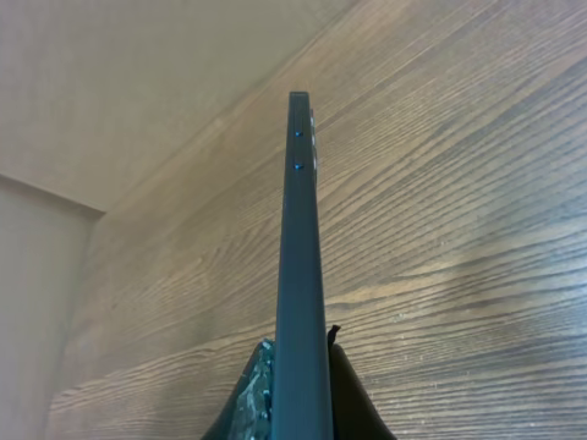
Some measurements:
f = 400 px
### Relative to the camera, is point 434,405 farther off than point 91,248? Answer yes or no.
No.

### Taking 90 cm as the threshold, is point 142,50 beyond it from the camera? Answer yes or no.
No.

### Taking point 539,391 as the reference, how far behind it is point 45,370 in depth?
55.9 cm.

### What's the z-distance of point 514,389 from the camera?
24.0 cm.

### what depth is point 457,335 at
27.5 cm.

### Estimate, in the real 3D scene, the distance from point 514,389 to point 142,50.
59.5 cm.

